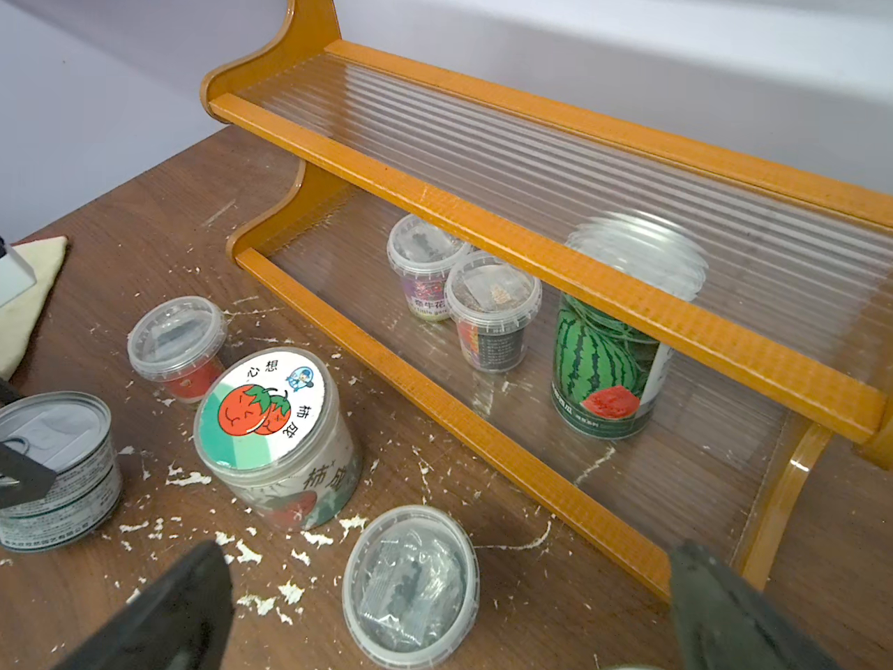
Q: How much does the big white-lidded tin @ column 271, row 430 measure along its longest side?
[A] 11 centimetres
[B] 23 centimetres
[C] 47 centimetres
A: A
